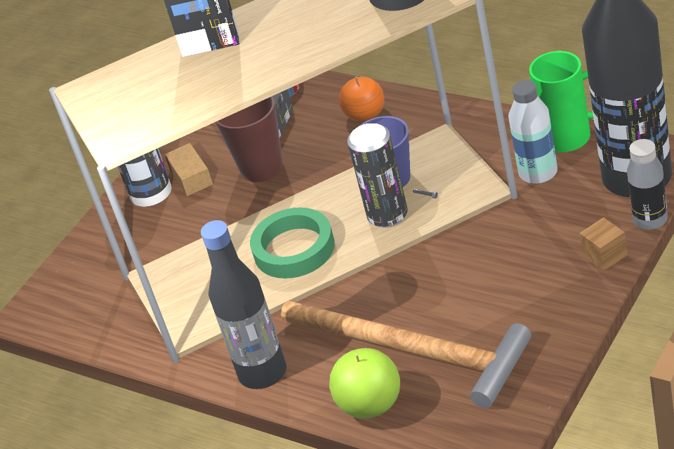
distance the can near 378,175 to point 500,55 (feet) ... 5
depth reading for the can near 378,175 (feet) ... 7
the hammer near 424,345 distance from lens (feet) ... 7
point 378,332 z-depth (feet) ... 7
lens-to-cup near 254,140 distance (feet) ... 7
camera depth of point 494,393 (feet) ... 6
